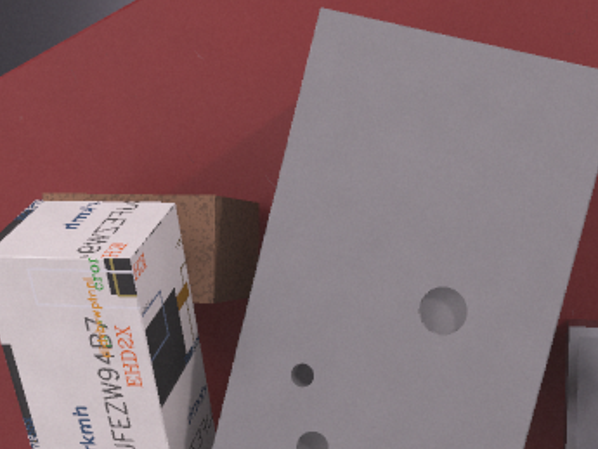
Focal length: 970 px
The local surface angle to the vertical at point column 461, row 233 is 90 degrees.
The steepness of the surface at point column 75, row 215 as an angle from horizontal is 62 degrees.
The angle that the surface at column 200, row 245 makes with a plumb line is 90 degrees.
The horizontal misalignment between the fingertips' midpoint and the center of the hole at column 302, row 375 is 4 centimetres.
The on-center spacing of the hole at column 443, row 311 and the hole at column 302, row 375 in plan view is 5 centimetres.
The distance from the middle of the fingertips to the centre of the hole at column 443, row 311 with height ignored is 4 centimetres.
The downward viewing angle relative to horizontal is 76 degrees.
